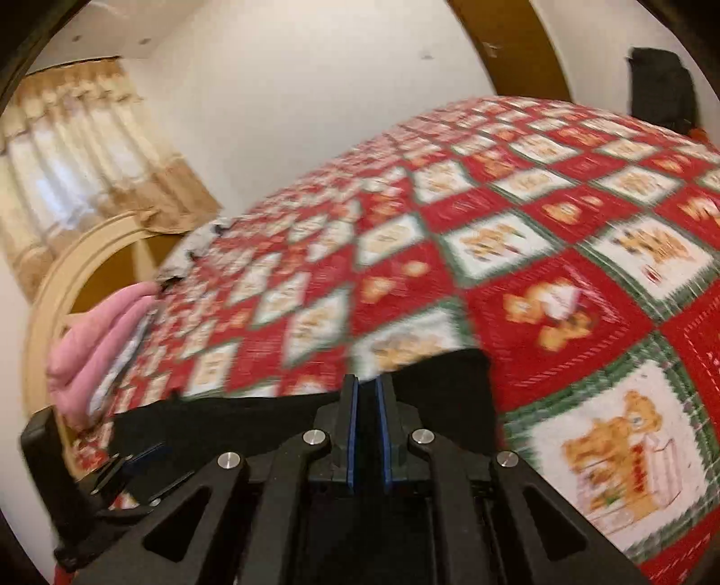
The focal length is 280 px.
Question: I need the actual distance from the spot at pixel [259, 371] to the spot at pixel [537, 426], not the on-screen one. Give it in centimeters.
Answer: About 25.8 centimeters.

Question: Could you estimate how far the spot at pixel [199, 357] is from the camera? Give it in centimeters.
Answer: About 36.3 centimeters.

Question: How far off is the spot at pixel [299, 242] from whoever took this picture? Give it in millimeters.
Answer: About 509 millimeters.

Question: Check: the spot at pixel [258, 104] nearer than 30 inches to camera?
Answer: Nope.

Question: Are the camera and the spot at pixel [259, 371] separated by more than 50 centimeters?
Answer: Nope.

